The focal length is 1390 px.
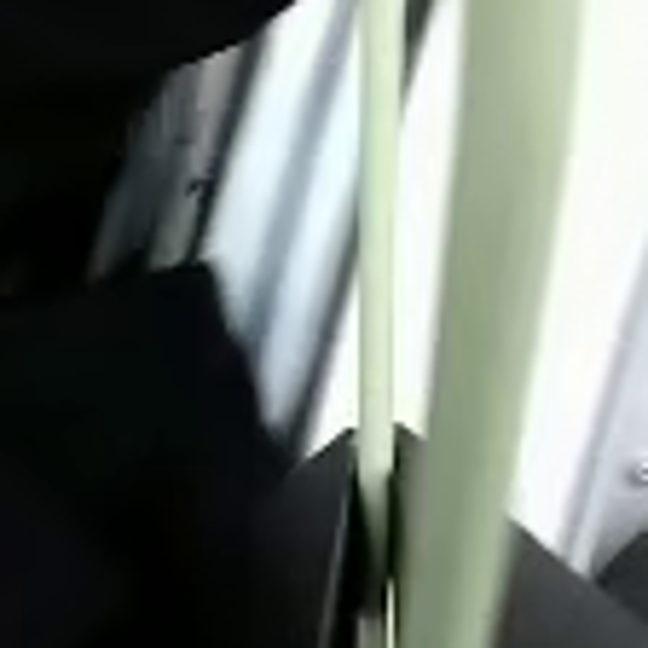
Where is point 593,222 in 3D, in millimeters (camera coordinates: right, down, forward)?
(70, -27, 363)

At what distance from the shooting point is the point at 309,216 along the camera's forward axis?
345 mm

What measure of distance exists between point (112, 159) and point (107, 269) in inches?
1.07

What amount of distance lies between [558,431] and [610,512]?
0.090ft

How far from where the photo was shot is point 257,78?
13.28 inches

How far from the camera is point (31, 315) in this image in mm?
334

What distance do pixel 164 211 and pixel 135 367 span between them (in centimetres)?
3.9

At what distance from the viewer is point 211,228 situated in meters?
0.342

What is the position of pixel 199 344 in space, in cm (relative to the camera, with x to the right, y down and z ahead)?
(-3.1, 0.5, 34.2)

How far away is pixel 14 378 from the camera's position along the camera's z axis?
0.334 metres

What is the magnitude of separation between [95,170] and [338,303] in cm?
6.8

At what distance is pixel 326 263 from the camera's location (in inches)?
13.66

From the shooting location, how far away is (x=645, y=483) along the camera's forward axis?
37.6 centimetres

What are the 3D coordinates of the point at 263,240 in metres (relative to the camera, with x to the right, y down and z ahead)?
(-0.015, -0.021, 0.344)

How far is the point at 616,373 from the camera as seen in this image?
370 millimetres

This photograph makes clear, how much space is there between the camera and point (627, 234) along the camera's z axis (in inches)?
14.36
